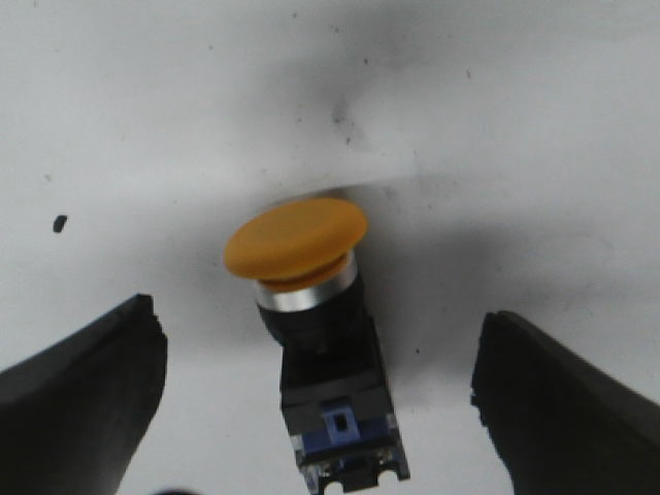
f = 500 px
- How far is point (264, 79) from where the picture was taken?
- ~14.7 cm
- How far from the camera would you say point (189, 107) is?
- ~14.9 cm
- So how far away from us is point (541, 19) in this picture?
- ~14.3 cm
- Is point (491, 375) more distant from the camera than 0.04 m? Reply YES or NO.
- YES
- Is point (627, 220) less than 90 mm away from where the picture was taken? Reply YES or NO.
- NO
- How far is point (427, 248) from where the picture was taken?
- ~16.0 cm
